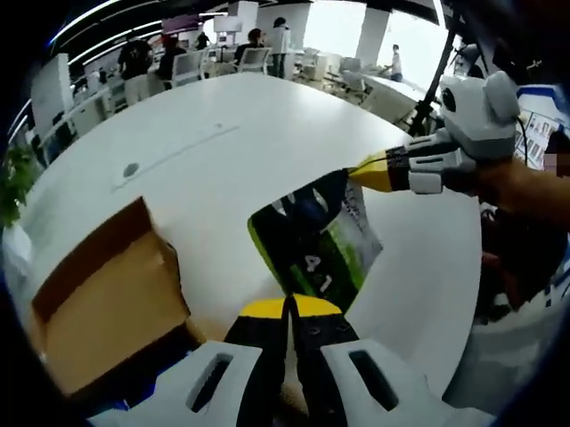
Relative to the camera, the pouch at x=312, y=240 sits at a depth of fifteen centimetres.
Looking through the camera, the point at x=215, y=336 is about fourteen centimetres away.
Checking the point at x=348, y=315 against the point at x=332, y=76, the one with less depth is the point at x=348, y=315.
